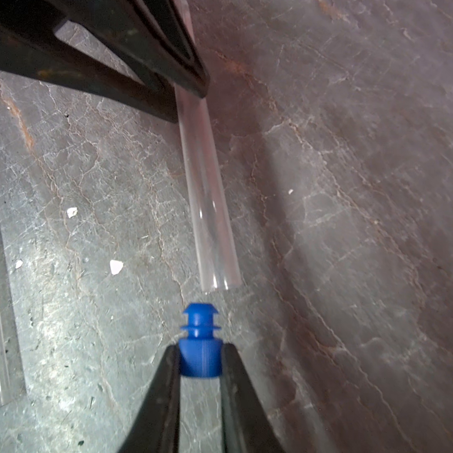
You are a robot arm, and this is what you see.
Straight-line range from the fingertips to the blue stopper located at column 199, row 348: 1.2 cm.
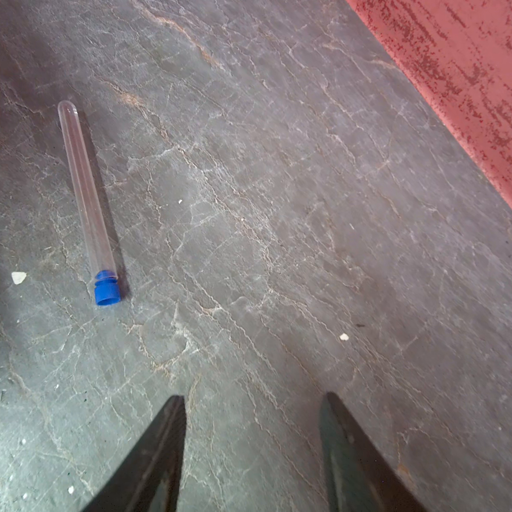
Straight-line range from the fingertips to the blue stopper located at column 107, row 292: 13.8 cm.
